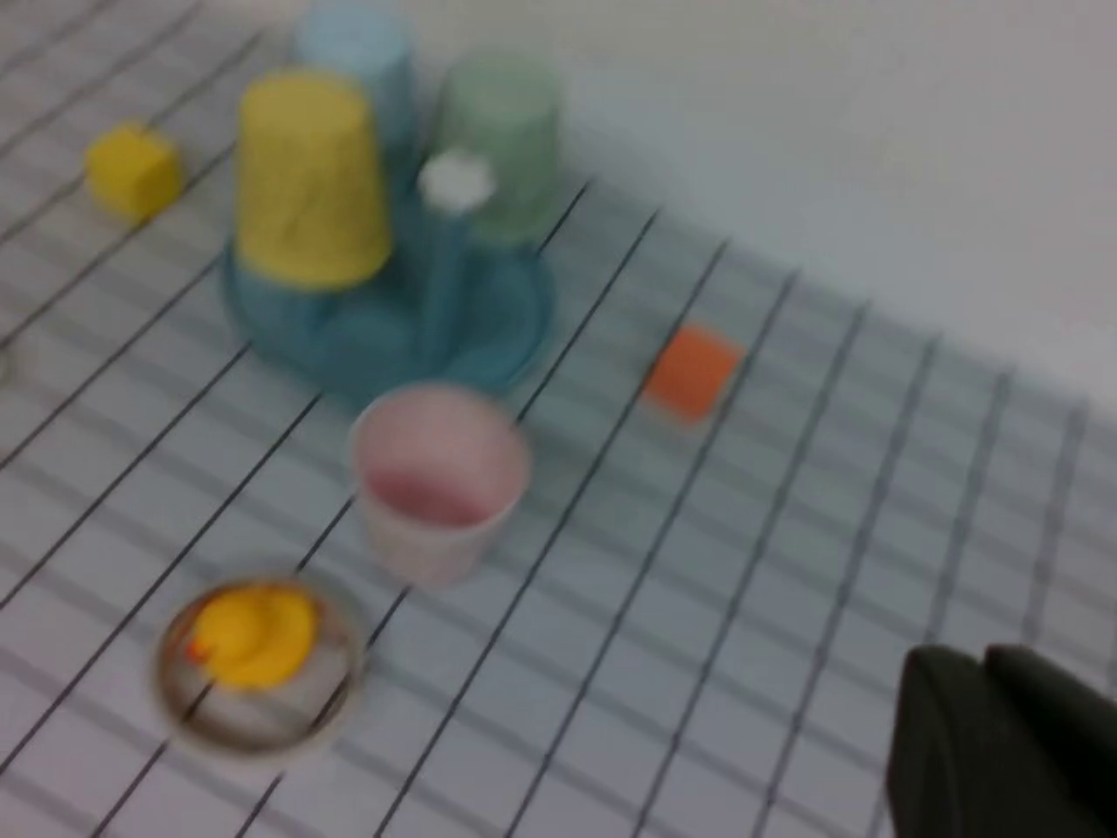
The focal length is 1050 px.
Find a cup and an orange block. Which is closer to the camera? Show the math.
Cup: at (440, 458), depth ≈ 50.7 cm
Orange block: at (695, 365), depth ≈ 57.1 cm
Comparison: 50.7 < 57.1
Closer: cup
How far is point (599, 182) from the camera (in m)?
0.675
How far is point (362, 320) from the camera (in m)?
0.571
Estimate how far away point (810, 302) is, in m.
0.658
